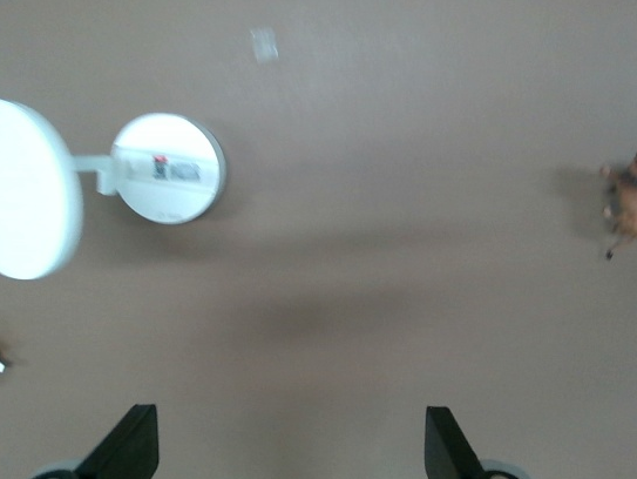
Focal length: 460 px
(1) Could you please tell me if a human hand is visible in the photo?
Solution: No, there is no human hand visible in the photo.
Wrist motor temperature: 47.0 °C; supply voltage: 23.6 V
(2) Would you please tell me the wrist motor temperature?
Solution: 47.0 °C
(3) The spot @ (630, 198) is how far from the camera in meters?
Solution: About 0.503 m
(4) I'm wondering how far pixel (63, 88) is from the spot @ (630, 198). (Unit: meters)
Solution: About 0.647 m
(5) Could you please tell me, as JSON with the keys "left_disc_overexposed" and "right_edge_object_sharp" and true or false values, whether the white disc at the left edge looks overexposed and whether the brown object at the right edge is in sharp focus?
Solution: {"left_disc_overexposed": true, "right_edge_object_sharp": false}
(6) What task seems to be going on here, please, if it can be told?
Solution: Unclear, possibly approaching tabletop objects
